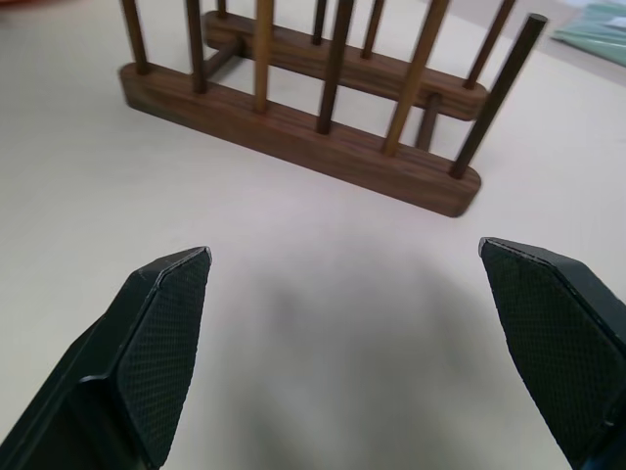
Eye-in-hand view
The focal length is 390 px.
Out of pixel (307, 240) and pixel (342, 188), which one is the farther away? pixel (342, 188)
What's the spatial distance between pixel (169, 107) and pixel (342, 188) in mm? 107
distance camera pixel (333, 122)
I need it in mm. 206
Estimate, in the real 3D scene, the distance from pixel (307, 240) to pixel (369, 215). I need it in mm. 36
